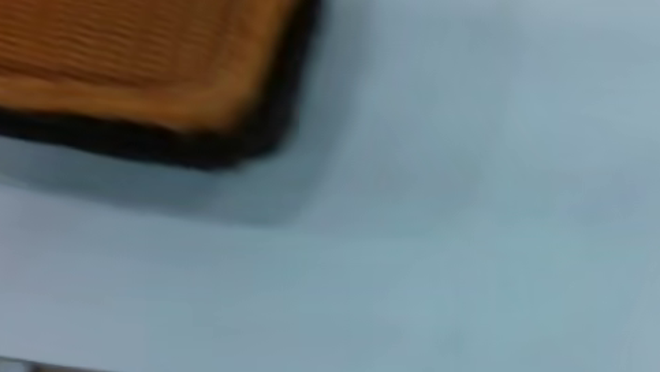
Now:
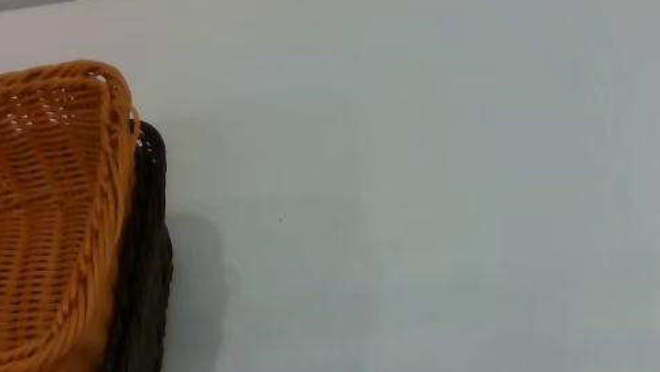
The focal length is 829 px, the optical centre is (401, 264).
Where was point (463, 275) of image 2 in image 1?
[609, 103]
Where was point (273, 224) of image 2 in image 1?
[427, 1]
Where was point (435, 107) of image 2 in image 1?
out of view
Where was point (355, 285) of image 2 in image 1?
[496, 87]
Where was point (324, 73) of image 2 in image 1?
out of view
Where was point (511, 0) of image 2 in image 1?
out of view
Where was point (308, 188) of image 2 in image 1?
out of view
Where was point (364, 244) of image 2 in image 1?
[515, 44]
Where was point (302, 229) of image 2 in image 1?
[455, 12]
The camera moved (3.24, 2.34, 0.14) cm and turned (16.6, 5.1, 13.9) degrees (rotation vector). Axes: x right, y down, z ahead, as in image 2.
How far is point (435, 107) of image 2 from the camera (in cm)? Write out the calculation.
In image 1: out of view, so can't triangulate
Estimated depth ≈ 61.9 cm
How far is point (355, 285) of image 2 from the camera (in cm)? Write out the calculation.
In image 1: (496, 87)
Lens distortion: small
Without the rotation = (496, 87) rotated by (-16.6, -5.1, -13.9) degrees = (405, 320)
Disparity in x = 405 - 355 = 50 px
Pixels from centre = 405 - 401 = 4 px
Depth = (focal length · move right - pixels from centre · move ahead) / disparity = (829 · 3.24 - 4 · 0.14) / 50 = (2685.96 - 0.56) / 50 = 2685.4 / 50 = 53.7 cm
